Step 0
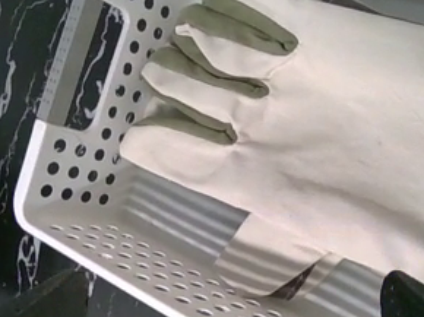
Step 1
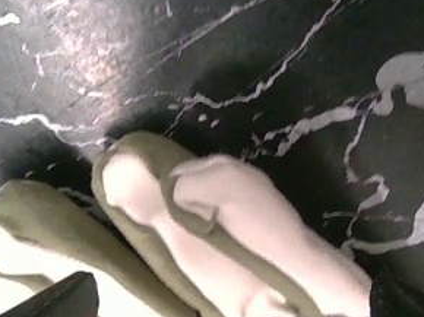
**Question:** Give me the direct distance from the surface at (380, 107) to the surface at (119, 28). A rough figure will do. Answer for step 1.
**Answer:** Around 7 centimeters.

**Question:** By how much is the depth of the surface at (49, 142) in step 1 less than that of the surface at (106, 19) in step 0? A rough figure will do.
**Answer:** 28 centimeters.

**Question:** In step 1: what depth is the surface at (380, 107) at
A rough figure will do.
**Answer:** Around 16 centimeters.

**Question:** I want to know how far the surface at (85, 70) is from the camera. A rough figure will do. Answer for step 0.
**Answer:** Around 46 centimeters.

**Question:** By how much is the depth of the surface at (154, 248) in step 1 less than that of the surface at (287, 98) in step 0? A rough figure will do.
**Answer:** 16 centimeters.

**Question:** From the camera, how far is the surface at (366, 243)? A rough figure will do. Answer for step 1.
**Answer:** Around 18 centimeters.

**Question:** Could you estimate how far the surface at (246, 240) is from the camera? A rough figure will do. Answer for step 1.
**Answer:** Around 16 centimeters.

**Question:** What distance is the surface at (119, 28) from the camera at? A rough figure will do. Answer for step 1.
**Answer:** Around 15 centimeters.

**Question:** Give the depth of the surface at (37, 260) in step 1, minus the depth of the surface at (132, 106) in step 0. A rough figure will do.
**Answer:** -22 centimeters.

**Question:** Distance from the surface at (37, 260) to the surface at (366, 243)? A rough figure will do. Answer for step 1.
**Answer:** Around 10 centimeters.

